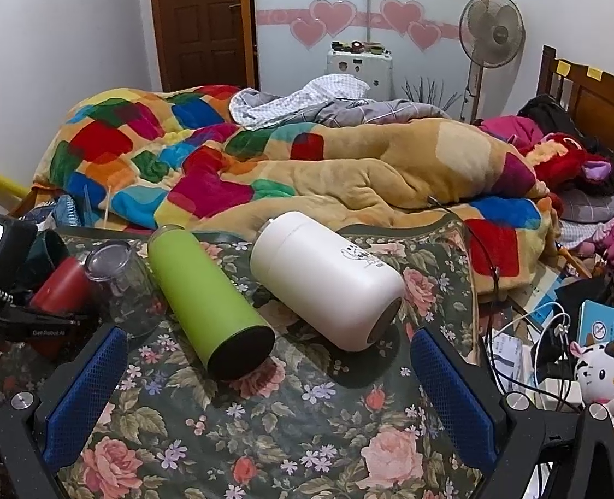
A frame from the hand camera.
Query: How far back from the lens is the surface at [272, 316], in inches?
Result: About 13.4 inches.
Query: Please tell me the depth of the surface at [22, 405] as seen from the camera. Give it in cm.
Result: About 5.9 centimetres.
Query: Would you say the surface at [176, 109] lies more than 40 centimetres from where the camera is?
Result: Yes.
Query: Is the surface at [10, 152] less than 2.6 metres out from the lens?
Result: Yes.
